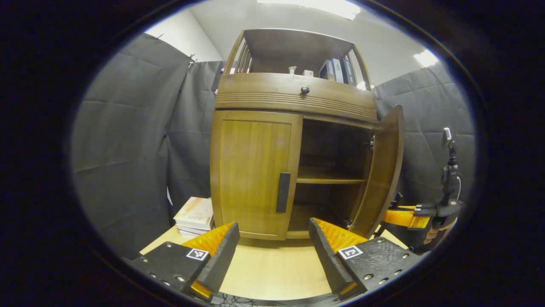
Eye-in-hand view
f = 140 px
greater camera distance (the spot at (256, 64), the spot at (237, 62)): The spot at (256, 64).
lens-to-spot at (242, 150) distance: 41.6 cm.
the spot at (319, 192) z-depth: 81.8 cm.
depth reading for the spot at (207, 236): 10.1 cm.
